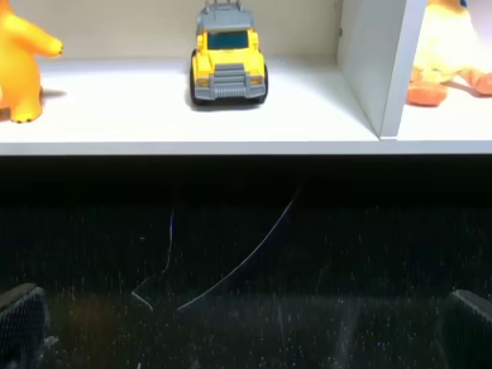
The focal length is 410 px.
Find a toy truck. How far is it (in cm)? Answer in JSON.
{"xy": [229, 67], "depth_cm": 31.6}
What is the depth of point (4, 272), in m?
0.331
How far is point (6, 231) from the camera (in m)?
0.377
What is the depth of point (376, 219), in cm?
37.1
